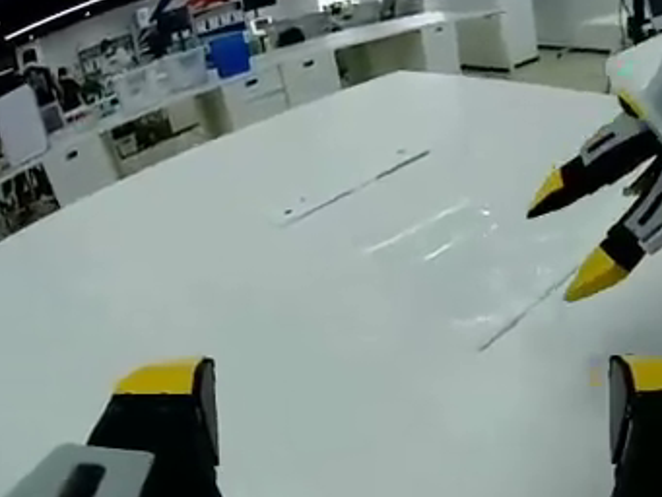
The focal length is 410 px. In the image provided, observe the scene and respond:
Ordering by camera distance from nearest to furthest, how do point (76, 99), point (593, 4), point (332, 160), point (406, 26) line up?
point (332, 160) → point (406, 26) → point (593, 4) → point (76, 99)

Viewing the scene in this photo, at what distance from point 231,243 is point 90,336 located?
24.8 cm

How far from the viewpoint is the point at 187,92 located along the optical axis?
2246 mm

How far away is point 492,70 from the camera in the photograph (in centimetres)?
408.6

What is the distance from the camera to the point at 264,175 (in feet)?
2.539

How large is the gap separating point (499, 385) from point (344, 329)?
0.156 meters

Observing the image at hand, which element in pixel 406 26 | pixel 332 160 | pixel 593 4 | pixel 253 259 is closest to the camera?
pixel 253 259

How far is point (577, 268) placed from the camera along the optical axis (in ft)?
1.178

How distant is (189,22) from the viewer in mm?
5417

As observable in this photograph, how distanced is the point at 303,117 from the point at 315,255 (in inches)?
26.42

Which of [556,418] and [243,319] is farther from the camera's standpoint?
[243,319]

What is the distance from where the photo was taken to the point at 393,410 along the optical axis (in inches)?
11.87

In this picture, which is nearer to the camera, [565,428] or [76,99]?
[565,428]

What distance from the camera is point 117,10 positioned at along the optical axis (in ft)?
18.164

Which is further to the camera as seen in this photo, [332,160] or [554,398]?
[332,160]

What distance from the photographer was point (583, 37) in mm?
3908

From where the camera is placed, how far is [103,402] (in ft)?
1.201

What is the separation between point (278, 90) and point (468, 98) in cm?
180.5

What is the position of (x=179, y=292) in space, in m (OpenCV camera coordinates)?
(-0.197, 0.062, 0.508)

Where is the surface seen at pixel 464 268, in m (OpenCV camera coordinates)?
(0.138, 0.024, 0.414)

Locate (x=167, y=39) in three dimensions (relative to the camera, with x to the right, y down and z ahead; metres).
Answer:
(-2.717, -3.063, 5.495)

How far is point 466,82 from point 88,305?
1.051m

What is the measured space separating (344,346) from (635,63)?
1.060ft
